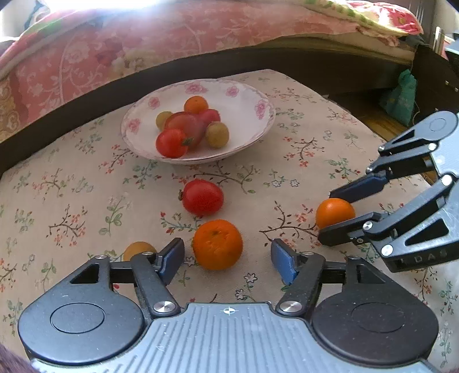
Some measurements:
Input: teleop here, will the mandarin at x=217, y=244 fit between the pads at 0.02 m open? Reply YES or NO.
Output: NO
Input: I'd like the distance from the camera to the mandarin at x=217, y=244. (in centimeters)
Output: 14.0 cm
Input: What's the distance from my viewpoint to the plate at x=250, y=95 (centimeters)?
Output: 27.1 cm
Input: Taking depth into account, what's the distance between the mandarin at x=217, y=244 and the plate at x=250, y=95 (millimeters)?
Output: 217 mm
